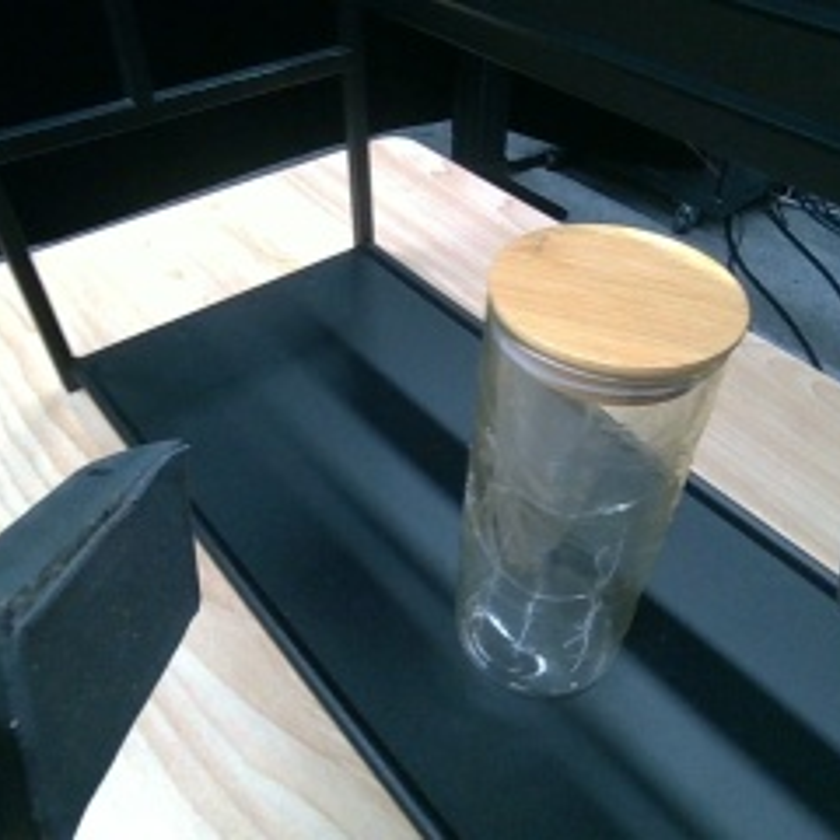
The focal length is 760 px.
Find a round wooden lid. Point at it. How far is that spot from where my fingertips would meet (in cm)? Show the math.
Where the fingertips would meet: at (503, 478), depth: about 11.2 cm
Round wooden lid: at (610, 299), depth: about 19.4 cm
Ahead = object depth - fingertip depth = 19.4 - 11.2 = 8.2 cm
Right of the fingertips: about 3.4 cm
Down from the fingertips: about -4.0 cm
Distance = sqrt(ahead^2 + right^2 + down^2) = sqrt(8.2^2 + 3.4^2 + (-4.0)^2) = 9.7 cm
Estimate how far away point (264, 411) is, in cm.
38.8
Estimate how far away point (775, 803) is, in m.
0.254
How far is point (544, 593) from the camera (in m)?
0.237
